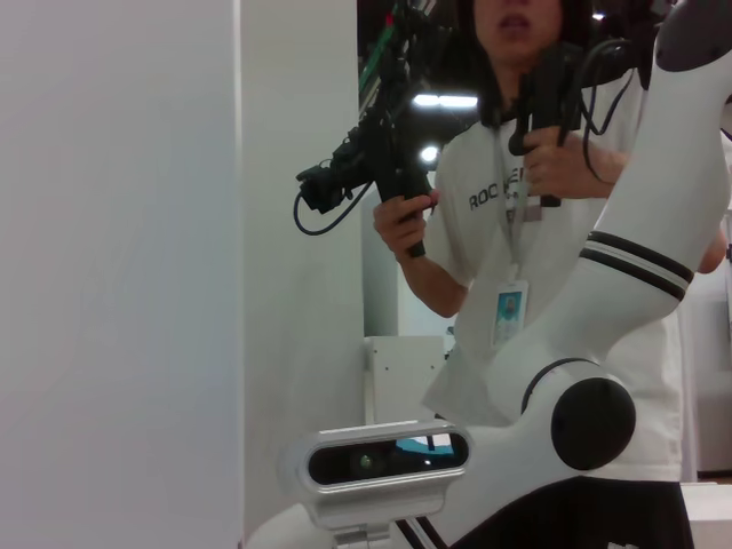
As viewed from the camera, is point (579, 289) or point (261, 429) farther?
point (261, 429)

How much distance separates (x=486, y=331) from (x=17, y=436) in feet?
2.047

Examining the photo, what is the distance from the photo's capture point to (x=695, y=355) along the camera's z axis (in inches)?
140.07

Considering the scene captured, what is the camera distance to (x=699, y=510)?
1343mm

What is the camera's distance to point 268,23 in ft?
5.561

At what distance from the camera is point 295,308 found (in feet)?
5.425

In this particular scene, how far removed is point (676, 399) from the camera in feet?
3.063

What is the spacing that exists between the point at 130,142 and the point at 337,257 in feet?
3.306

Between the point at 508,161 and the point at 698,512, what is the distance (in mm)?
789

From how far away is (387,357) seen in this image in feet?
5.510

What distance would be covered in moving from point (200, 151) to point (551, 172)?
39.4cm

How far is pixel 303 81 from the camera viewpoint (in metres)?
1.702

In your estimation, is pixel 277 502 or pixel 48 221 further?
pixel 277 502

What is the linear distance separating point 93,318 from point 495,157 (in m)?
0.644

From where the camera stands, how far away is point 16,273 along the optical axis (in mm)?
661

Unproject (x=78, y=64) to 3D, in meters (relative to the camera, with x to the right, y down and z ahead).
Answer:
(-0.276, -0.210, 0.692)

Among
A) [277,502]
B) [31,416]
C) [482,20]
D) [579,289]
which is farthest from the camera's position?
[277,502]

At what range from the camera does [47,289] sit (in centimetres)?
66.5

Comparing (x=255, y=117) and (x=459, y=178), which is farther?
(x=255, y=117)

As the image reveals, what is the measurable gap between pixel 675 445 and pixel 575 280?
57.4 centimetres

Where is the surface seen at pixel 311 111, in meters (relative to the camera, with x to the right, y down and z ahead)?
(-0.114, -0.405, 1.700)

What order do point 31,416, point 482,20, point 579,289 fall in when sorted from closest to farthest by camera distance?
point 579,289 → point 31,416 → point 482,20

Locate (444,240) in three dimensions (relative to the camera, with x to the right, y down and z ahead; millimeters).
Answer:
(138, -59, 1120)
